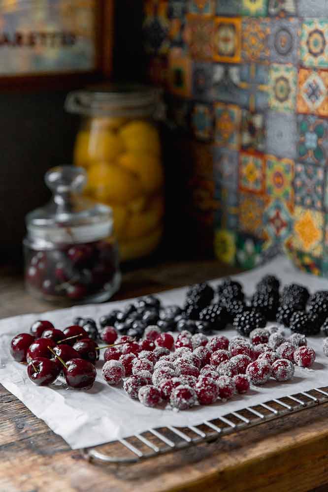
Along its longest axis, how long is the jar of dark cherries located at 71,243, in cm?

around 12.8 cm

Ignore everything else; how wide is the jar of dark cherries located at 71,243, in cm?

It's about 8.4 cm across.

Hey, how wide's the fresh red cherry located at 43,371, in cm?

Around 2.4 cm, I'd say.

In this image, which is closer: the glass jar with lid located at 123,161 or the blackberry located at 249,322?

The blackberry is nearer.

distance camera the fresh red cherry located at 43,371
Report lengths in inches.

Its depth is about 33.4 in.

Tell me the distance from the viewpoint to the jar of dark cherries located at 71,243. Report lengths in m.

It's 1.050 m away.

